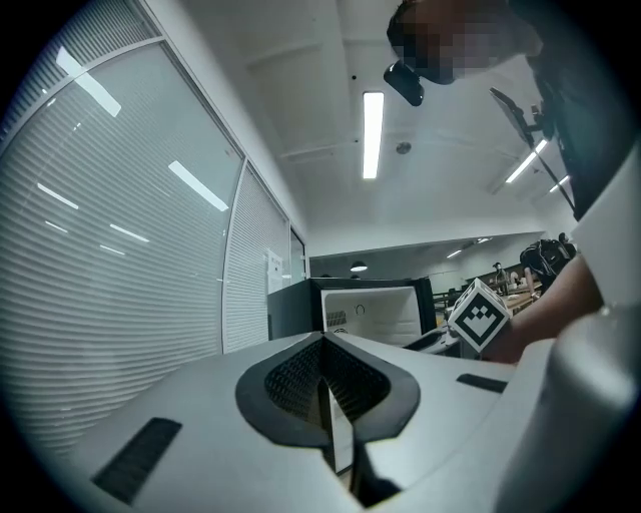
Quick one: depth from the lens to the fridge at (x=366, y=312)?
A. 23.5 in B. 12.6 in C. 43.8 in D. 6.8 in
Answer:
A.
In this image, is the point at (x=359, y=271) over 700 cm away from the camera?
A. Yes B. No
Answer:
B.
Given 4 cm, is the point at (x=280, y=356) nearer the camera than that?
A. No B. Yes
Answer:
A.
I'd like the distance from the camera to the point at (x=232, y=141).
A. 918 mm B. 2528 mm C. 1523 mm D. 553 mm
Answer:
A.
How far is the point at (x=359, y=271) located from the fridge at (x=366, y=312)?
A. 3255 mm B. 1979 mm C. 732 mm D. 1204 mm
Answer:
A.
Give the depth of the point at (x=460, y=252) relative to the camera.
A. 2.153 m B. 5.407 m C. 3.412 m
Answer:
C.
